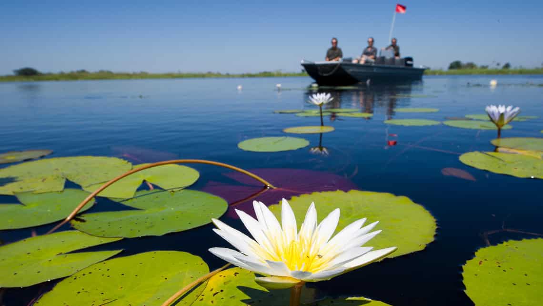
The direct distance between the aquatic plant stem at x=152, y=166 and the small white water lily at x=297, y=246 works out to 23 cm.
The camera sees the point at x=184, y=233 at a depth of 39 cm.
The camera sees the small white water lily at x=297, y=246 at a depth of 23 cm.
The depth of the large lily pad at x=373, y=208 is 39 cm.
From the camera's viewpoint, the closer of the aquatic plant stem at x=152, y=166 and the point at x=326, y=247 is the point at x=326, y=247.
